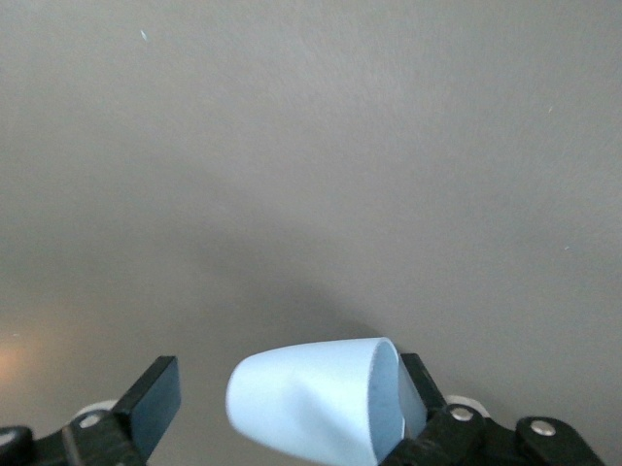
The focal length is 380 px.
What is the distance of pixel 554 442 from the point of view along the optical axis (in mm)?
91

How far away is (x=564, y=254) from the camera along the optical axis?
0.756ft

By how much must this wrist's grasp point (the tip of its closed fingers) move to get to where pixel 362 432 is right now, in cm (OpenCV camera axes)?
(3.3, 3.1, 1.5)

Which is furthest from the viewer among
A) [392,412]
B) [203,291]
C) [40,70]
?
[40,70]

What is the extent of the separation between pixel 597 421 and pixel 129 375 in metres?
0.372

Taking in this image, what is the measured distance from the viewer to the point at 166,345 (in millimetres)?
341

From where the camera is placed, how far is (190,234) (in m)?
0.328

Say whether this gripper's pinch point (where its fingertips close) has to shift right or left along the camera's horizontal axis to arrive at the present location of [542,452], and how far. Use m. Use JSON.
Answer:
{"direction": "right", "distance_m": 0.064}

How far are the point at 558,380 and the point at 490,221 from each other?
0.351 ft

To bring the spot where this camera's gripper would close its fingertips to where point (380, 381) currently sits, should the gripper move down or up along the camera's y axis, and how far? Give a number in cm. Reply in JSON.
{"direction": "down", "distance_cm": 2.3}

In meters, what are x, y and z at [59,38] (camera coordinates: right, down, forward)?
(-0.255, -0.199, 0.374)

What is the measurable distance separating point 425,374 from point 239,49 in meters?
0.284

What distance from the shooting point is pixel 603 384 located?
0.739 feet

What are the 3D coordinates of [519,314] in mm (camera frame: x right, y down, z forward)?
(132, 49, 240)

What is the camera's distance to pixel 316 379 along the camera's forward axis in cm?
20.2

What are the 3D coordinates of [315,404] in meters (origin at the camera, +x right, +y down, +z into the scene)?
(0.001, 0.087, 0.196)

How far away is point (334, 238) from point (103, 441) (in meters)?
0.206

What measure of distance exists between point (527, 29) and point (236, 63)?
0.210 m

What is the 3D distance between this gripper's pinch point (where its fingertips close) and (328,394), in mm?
39

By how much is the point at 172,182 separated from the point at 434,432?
0.986 ft

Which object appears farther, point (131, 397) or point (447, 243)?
point (447, 243)

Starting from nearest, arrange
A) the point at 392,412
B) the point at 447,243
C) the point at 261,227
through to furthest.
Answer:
the point at 392,412, the point at 447,243, the point at 261,227

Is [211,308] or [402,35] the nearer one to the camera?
[402,35]

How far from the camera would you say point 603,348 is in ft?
0.737

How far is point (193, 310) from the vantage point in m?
0.329

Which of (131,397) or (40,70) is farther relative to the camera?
(40,70)

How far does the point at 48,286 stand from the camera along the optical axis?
0.395 metres
